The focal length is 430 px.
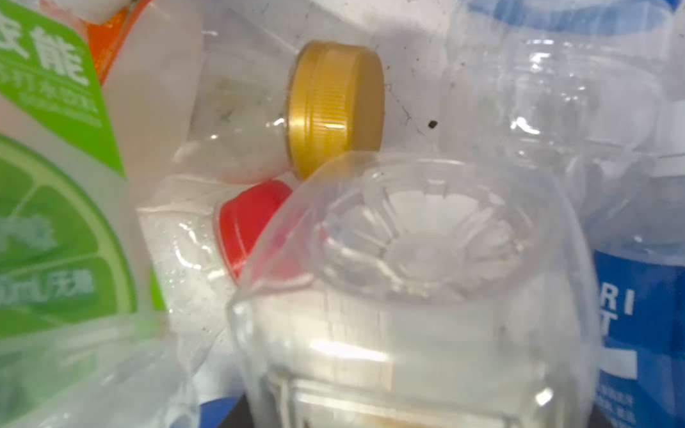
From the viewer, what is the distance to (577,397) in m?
0.076

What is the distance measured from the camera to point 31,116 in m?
0.089

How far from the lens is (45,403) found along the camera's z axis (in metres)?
0.076

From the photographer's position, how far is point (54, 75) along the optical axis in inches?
3.87

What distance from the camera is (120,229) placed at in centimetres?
9.4

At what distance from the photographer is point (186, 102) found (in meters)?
0.141

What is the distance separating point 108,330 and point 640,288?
0.124m

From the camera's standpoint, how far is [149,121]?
13.7 cm

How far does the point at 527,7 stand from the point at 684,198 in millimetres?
72

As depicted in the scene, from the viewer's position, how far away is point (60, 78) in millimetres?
100

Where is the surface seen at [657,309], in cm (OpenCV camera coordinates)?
(8.5, 2.4, 11.0)

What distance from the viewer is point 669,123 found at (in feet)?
0.365

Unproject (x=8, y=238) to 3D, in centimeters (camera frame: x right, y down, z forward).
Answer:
(-5.0, 0.2, 7.7)

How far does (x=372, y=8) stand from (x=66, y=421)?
0.136 m

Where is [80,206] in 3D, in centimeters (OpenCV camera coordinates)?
(-4.7, -0.2, 8.8)

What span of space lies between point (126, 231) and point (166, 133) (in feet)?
0.169
